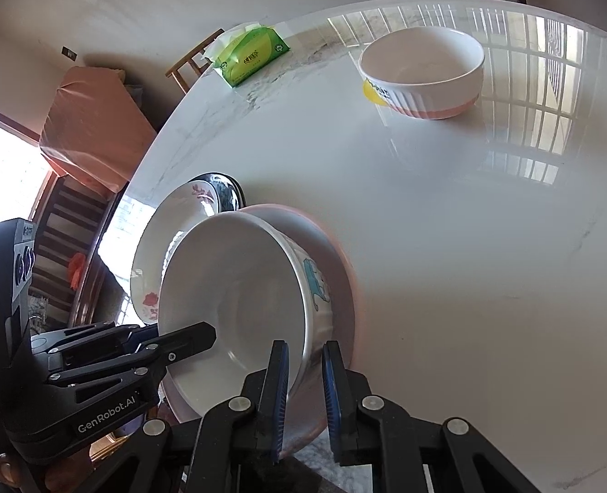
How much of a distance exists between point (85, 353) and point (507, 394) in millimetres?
262

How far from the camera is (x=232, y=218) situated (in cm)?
14.6

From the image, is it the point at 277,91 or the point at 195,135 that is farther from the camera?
the point at 195,135

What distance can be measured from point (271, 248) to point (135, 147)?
217.4 centimetres

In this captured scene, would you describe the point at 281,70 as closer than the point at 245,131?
No

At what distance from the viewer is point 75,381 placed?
0.089m

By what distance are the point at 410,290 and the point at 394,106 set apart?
150 mm

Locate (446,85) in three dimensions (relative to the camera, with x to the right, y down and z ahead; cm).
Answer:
(9.9, -11.7, 15.6)

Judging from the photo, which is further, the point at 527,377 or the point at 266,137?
the point at 266,137

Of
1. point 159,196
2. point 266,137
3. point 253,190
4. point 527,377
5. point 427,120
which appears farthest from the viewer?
point 159,196

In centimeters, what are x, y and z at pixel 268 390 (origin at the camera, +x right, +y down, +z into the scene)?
(-1.1, 4.5, 7.9)

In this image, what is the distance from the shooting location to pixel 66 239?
195.2cm

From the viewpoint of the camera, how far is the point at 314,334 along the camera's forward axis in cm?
10.7

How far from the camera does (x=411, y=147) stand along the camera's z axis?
21.9 centimetres

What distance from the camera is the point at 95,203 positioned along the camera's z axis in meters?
2.124

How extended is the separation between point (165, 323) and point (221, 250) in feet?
0.194

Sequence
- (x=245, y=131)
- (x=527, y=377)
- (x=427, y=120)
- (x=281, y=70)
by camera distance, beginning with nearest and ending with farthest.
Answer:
(x=527, y=377), (x=427, y=120), (x=245, y=131), (x=281, y=70)

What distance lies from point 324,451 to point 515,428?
5.20 inches

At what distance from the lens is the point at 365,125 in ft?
0.833

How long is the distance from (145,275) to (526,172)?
40.3 cm

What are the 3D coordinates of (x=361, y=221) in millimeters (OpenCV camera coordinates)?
(45, -20, 216)

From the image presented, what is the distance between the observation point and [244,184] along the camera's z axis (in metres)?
0.309

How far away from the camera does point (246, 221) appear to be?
14.5cm
